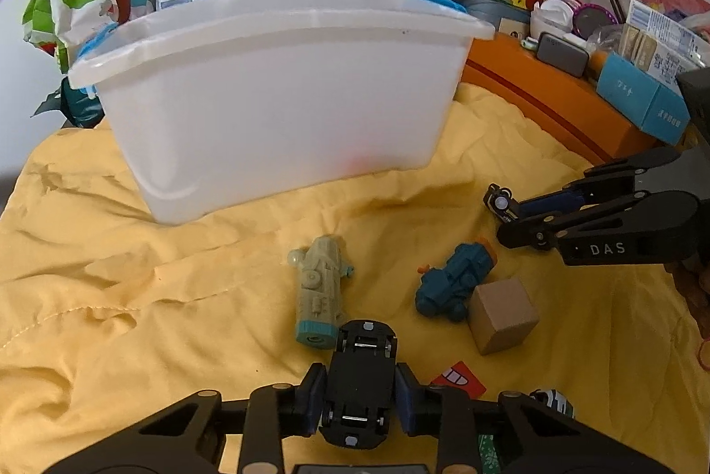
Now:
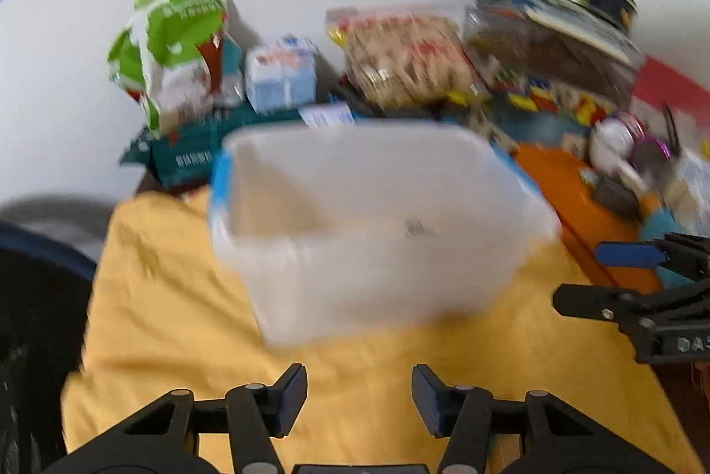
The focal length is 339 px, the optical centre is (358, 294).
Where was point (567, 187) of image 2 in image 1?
[507, 50]
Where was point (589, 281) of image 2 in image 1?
[551, 139]
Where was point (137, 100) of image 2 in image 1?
[52, 53]
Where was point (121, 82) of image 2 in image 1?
[34, 39]
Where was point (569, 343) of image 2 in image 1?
[541, 190]
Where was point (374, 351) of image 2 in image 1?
[287, 206]
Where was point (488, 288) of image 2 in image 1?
[423, 117]
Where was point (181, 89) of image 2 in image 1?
[89, 23]
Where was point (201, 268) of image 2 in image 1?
[100, 173]
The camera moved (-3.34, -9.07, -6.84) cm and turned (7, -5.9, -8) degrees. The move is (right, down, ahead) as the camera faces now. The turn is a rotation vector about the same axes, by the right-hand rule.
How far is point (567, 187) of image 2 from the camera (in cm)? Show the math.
Match in image 1: (507, 50)
Lens distortion: too large to triangulate
Estimated depth ≈ 40.6 cm
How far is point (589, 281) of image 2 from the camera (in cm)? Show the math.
Match in image 1: (551, 139)
Lens distortion: too large to triangulate
Estimated depth ≈ 38.2 cm
